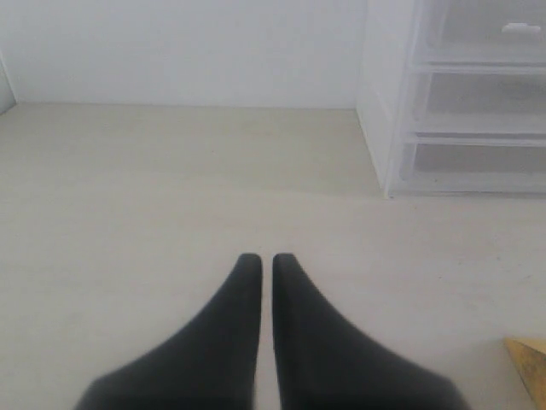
From where the camera is, is the spot at (539, 20) the more distant one compared to the spot at (57, 111)? True or false?
Answer:
false
What's the 3D distance the spot at (171, 314) to the spot at (57, 111) in meters? Leave out the unit.
Answer:
0.486
How far away from the viewer does the spot at (171, 314) sit in meters? Leave out the unit.
Answer:
0.336
Estimate depth: the spot at (49, 23). [meters] Leave out the unit.
Answer:
0.636
What distance separates the spot at (439, 304) from the camera in meters? Leave out the unit.
Answer:
0.344
Could you work out the distance between the spot at (539, 20) and the spot at (49, 23) in meters? Leave out the unit.
Answer:
0.635
How far is the spot at (311, 58) from where the picture was taken in meters? Leave out the unit.
Answer:
0.638
